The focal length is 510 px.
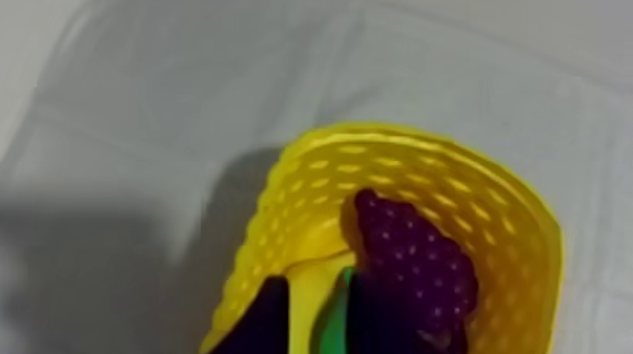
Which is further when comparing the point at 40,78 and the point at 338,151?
the point at 40,78

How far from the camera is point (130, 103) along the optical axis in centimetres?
44.2

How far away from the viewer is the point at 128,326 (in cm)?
36.2

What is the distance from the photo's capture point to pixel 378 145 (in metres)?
0.34

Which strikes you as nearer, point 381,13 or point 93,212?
point 93,212

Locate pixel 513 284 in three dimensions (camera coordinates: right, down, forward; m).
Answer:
(0.137, 0.075, 0.331)

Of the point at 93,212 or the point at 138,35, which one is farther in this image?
the point at 138,35

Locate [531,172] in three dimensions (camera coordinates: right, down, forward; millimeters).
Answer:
(201, -3, 448)

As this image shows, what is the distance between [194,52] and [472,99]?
0.27 m

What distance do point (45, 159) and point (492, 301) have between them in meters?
0.39

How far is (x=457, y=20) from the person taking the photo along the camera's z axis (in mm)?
503

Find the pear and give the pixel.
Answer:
[332, 333]

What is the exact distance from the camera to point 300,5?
0.50m

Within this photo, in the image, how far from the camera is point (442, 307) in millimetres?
357

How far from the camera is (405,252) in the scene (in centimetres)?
36.4

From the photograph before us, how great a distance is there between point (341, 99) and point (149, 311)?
250 mm

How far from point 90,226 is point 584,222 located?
0.44 m

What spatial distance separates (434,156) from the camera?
342 millimetres
